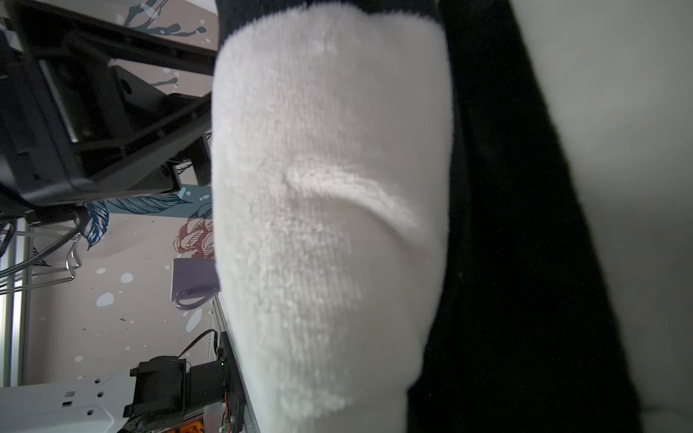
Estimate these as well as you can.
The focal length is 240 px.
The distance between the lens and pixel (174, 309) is 26 in.
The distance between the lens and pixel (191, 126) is 5 in.
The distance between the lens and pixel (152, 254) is 25 in.
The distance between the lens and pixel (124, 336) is 24 in.
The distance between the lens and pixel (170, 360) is 16 in.
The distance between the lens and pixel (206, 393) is 16 in.
